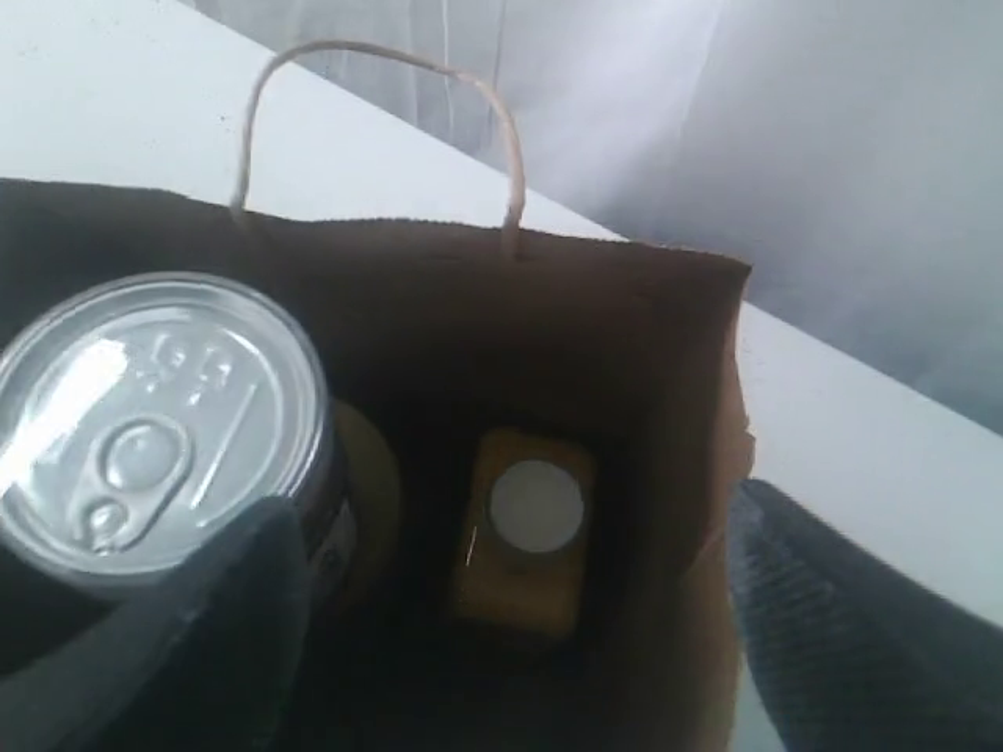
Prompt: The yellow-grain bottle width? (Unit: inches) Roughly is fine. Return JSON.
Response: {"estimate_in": 2}

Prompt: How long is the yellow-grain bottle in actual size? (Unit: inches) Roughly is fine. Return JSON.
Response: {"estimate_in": 3}

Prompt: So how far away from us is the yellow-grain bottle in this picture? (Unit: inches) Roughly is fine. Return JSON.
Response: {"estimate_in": 12}

